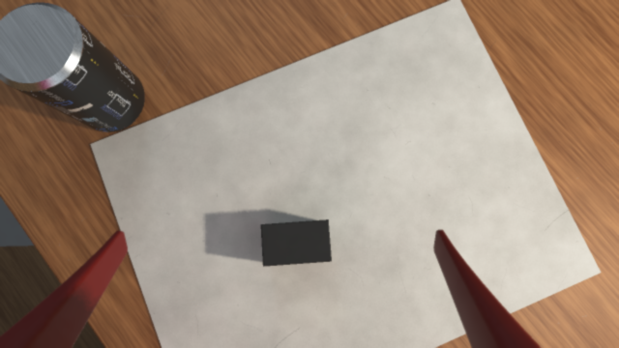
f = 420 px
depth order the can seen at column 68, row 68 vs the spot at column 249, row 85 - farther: The spot at column 249, row 85.
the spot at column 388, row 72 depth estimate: 415 mm.
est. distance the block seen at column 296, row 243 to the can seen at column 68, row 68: 207 mm.
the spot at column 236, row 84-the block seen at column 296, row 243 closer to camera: The block seen at column 296, row 243.
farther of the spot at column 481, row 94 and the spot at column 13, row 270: The spot at column 13, row 270.
